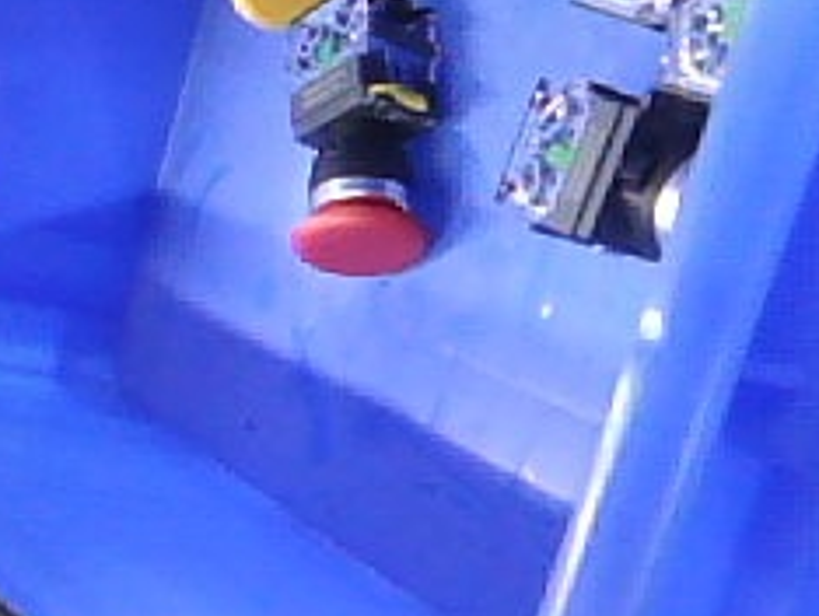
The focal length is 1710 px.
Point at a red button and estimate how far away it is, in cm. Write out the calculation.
Pixel: (362, 236)
Endpoints: (292, 238), (428, 238)
Size in pixels = 428 - 292 = 136 px
Real size: about 3.9 cm
Distance from the camera = focal length * real size / size in pixels = 1710 * 3.9 / 136 = 49.0 cm
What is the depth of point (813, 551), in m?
0.207
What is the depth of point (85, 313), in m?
0.618
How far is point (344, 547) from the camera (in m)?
0.488
